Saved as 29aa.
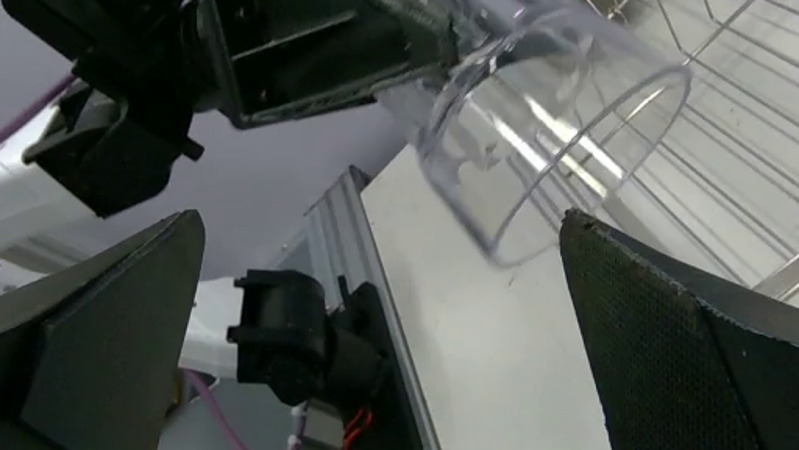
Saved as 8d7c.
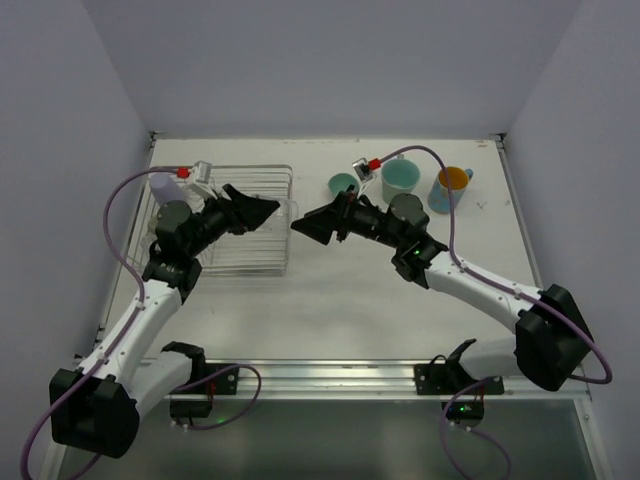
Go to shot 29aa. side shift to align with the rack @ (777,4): 28.4 centimetres right
